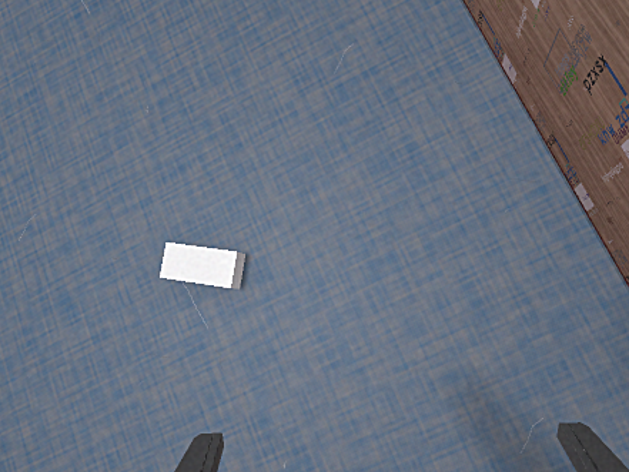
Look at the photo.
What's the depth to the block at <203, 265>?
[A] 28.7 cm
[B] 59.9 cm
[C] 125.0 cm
A
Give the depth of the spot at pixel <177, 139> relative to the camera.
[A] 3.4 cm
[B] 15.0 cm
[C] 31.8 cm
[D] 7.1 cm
C
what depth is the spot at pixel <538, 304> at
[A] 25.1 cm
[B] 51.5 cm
A
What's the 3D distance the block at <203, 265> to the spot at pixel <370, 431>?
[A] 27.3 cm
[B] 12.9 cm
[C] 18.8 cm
B
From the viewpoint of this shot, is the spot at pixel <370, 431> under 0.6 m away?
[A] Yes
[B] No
A
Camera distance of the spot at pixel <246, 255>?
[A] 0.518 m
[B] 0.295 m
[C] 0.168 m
B
